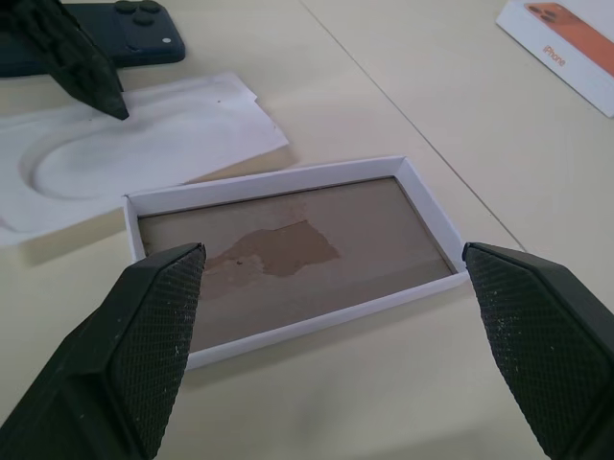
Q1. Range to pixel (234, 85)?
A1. 29 cm.

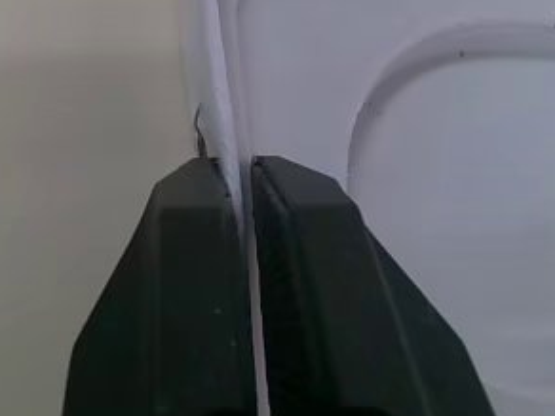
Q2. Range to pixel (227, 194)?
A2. 8 cm.

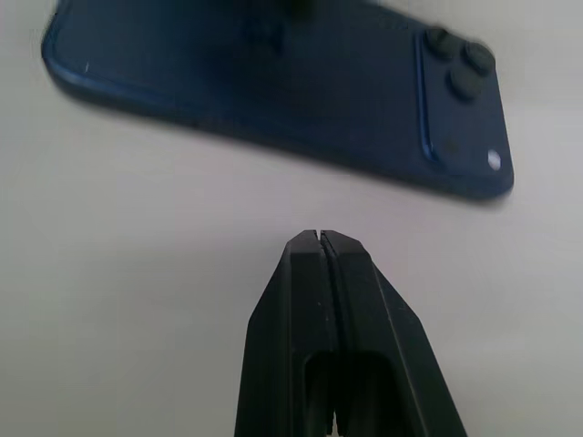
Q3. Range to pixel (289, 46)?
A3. 13 cm.

